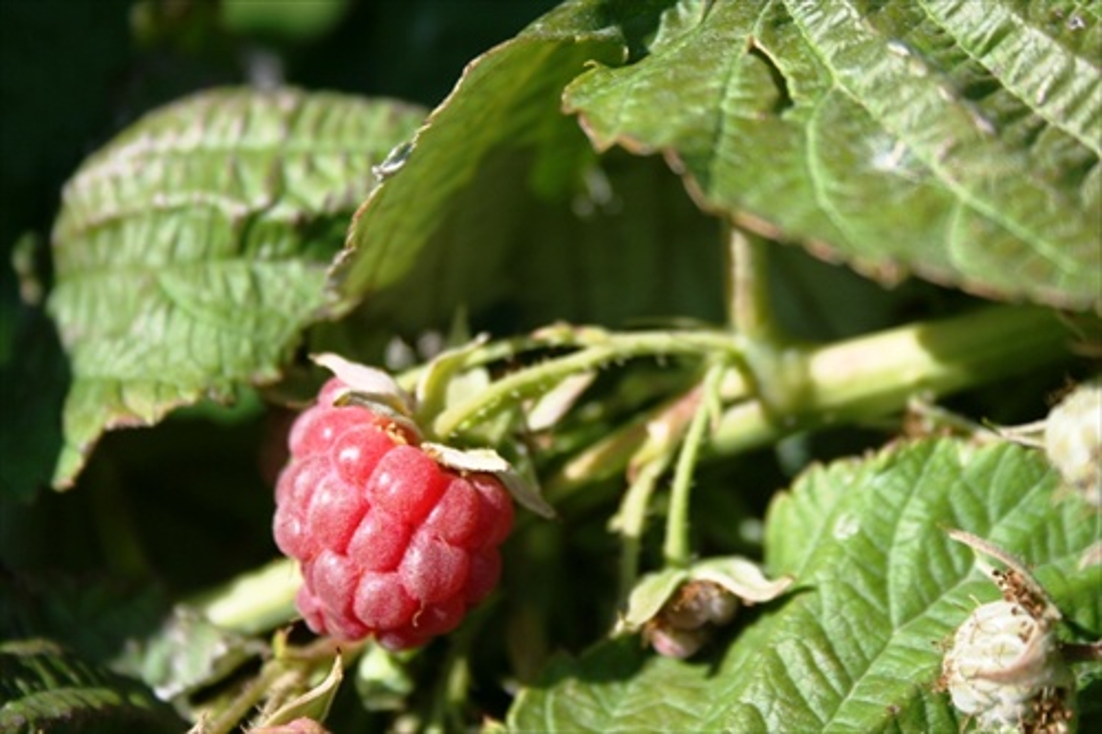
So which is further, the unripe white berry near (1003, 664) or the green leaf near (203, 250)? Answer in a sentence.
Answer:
That would be the green leaf.
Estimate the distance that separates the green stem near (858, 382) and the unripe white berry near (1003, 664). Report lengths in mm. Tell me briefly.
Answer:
40 mm or so.
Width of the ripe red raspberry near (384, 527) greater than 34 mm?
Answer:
No.
